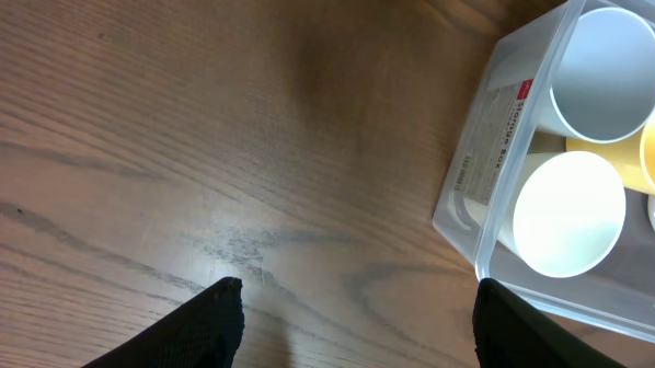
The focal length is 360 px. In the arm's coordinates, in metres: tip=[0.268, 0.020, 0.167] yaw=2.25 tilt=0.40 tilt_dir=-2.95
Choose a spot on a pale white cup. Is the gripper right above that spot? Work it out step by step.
Pale white cup: at (565, 213)
Spot straight below the gripper: (305, 193)
Gap right in the image ≈ 0.152 m
Gap up in the image ≈ -0.002 m
Image right, in the arm's axes = (cos(yaw), sin(yaw)) = (cos(2.25), sin(2.25)) = (-0.628, 0.778)
Image up, in the arm's axes = (-sin(yaw), cos(yaw)) = (-0.778, -0.628)
Move = gap right × image right + gap up × image up = 0.152 × (-0.628, 0.778) + (-0.002) × (-0.778, -0.628) = (-0.094, 0.120) m
New position = tip + move = (0.268, 0.020) + (-0.094, 0.120) = (0.174, 0.140) m
Length of the move = √((-0.094)² + 0.120²) = 0.152 m
Lined up (within 0.02 m)? 0.152 ≥ 0.02, so no
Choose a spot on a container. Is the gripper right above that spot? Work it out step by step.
Container: at (633, 282)
Spot straight below the gripper: (305, 193)
Gap right in the image ≈ 0.309 m
Gap up in the image ≈ -0.092 m
Image right, in the arm's axes = (cos(yaw), sin(yaw)) = (cos(2.25), sin(2.25)) = (-0.628, 0.778)
Image up, in the arm's axes = (-sin(yaw), cos(yaw)) = (-0.778, -0.628)
Move = gap right × image right + gap up × image up = 0.309 × (-0.628, 0.778) + (-0.092) × (-0.778, -0.628) = (-0.122, 0.298) m
New position = tip + move = (0.268, 0.020) + (-0.122, 0.298) = (0.146, 0.318) m
Length of the move = √((-0.122)² + 0.298²) = 0.322 m
Lined up (within 0.02 m)? 0.322 ≥ 0.02, so no
